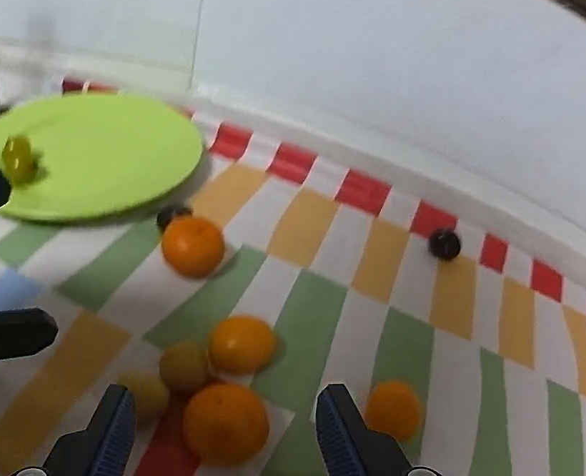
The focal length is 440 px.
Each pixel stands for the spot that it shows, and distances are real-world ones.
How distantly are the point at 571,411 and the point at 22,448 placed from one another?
368mm

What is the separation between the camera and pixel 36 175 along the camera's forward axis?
324 mm

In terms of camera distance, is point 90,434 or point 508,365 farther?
point 508,365

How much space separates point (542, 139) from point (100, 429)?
41.7cm

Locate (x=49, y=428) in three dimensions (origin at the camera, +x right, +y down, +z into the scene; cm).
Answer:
(-11.7, 9.3, 17.7)

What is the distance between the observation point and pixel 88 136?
0.38m

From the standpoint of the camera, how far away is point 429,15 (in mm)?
337

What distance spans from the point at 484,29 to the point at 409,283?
23.0 cm

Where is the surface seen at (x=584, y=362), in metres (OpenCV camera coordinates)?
(0.269, 0.102, 0.323)

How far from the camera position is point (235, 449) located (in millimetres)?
175

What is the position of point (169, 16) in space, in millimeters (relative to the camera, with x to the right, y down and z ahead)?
(-119, -231, 401)

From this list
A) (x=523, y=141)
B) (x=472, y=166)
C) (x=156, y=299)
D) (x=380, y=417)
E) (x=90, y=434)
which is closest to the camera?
(x=90, y=434)

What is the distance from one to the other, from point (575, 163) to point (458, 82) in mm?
140

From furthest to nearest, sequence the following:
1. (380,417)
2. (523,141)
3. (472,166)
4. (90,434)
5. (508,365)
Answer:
(472,166) > (523,141) > (508,365) > (380,417) > (90,434)

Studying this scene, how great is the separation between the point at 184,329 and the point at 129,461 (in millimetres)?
89

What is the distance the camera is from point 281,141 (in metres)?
0.43

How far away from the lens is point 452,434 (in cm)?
23.8

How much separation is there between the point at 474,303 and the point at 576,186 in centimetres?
17.2

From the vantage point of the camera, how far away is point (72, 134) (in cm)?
38.3

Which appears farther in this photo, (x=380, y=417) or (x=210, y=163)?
(x=210, y=163)

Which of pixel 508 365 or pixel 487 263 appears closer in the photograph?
pixel 508 365

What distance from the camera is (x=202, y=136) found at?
0.43 metres

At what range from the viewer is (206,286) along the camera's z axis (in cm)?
28.2
